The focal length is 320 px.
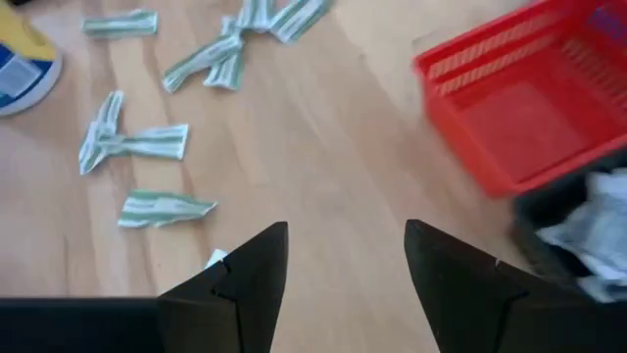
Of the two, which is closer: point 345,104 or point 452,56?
point 452,56

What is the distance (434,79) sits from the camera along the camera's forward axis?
23.9 cm

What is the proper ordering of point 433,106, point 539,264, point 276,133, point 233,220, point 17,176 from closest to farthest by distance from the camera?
1. point 539,264
2. point 433,106
3. point 233,220
4. point 276,133
5. point 17,176

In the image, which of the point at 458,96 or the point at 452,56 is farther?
the point at 458,96

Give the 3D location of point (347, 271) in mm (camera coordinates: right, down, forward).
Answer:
(23, 66, 227)

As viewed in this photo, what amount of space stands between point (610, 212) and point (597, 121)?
0.10 meters

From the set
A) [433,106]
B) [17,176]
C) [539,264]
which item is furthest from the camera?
[17,176]

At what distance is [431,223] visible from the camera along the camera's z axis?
23.0 cm

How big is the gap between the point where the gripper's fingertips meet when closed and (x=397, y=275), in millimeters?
130

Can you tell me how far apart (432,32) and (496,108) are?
3.79 inches

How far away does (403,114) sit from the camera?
26.7cm

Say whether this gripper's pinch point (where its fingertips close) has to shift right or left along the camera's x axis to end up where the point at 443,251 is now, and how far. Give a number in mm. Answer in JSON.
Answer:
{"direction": "right", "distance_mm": 22}

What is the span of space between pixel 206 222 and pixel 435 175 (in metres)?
0.18

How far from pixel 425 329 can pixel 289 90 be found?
22.2 centimetres

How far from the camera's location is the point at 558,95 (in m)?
0.25

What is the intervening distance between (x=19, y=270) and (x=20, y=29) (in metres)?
0.23

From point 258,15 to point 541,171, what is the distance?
29.2 cm

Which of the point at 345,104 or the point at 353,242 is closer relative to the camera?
the point at 353,242

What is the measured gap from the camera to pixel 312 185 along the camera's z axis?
256 mm

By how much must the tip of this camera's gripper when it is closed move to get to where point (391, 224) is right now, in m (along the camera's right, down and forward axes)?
(0.046, 0.015, 0.125)

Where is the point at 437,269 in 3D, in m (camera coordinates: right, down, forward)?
(0.032, 0.023, 0.082)

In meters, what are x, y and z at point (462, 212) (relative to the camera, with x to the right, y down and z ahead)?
(0.108, 0.024, 0.230)

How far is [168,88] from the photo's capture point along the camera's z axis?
1.030 feet

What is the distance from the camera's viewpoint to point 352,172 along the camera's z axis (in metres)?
0.26

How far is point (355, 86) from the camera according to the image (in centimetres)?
28.5

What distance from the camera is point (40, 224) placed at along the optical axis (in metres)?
0.28

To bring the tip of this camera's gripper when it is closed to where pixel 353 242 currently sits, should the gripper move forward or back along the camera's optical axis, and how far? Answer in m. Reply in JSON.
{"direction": "forward", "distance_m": 0.124}
